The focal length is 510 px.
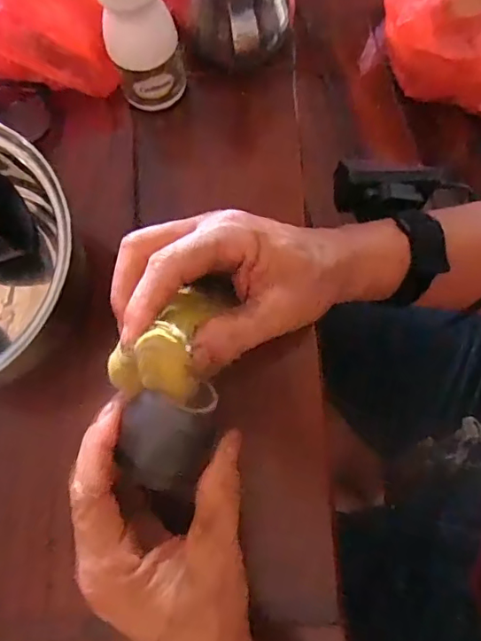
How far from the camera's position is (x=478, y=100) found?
667mm

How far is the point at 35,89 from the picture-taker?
0.389 meters

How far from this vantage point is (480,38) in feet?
1.894

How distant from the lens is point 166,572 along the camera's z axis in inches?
9.96

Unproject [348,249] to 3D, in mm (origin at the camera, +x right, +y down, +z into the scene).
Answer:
(67, -43, 316)

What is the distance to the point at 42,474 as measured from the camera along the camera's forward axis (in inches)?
14.85

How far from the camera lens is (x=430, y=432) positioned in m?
0.512

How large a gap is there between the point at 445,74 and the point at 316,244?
456 mm

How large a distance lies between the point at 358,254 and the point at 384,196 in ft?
0.220

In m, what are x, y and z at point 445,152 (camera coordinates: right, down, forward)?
(0.296, -0.240, 0.737)

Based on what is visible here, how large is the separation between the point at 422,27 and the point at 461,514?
53.8 cm

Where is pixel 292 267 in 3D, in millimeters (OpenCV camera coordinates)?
(30, -29, 289)

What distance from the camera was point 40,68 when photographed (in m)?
0.386

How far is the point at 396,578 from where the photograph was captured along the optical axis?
1.552ft

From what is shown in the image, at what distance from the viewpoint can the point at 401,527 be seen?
47.4cm

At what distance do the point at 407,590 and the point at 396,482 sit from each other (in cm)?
9.5

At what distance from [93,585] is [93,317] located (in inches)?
9.13
